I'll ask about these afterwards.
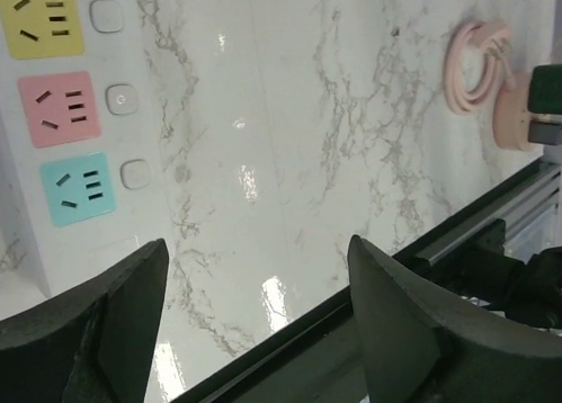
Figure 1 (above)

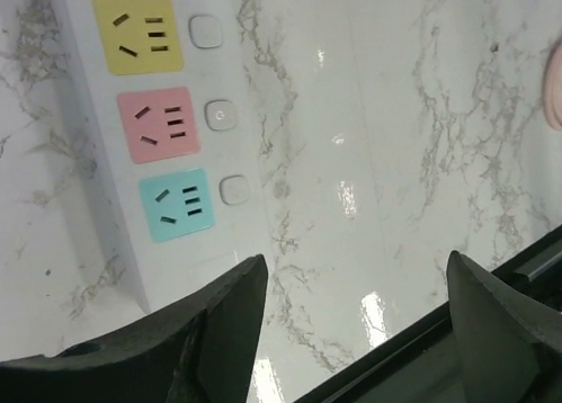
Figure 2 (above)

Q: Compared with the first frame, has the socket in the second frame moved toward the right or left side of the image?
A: right
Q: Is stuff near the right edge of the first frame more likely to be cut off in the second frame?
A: yes
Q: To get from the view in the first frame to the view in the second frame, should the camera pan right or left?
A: left
